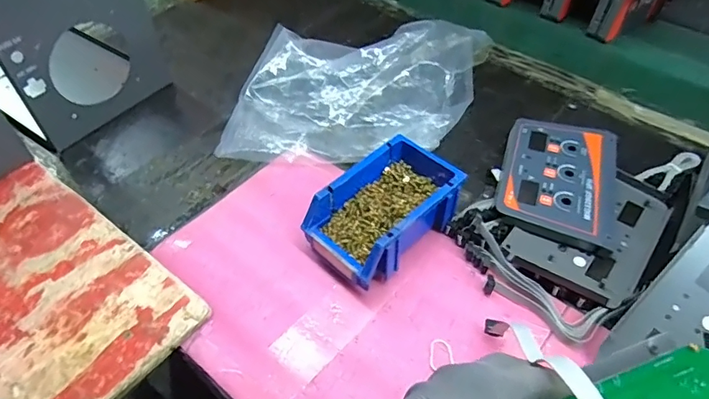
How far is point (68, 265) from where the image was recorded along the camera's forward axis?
0.531m

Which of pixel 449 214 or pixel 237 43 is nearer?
pixel 449 214

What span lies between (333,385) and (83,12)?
1.813ft

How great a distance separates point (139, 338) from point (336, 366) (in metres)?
0.193

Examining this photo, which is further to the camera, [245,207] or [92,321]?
[245,207]

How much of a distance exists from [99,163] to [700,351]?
2.250ft

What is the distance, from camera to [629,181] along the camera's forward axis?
59.0cm

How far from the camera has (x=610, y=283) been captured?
49.7 cm

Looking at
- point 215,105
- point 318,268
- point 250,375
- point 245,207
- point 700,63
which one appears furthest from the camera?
point 700,63

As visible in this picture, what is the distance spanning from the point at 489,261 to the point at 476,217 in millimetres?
51

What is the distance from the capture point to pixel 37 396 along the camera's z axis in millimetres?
432

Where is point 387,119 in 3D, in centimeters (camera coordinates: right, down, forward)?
(4.5, -10.9, 65.7)

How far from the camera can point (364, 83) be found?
698mm

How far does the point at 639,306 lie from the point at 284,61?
0.573 meters

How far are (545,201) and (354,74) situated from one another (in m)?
0.324

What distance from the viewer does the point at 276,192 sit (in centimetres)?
60.6

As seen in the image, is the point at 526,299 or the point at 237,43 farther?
the point at 237,43

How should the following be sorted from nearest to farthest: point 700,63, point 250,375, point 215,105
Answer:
1. point 250,375
2. point 215,105
3. point 700,63

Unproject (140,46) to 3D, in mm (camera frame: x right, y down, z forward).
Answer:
(-316, -225, 712)

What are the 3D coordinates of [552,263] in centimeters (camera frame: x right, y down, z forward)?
(21.2, 6.9, 51.7)

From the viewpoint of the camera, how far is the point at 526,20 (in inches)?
37.23

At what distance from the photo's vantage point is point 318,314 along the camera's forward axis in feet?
1.623

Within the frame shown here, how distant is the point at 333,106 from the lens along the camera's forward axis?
2.289ft
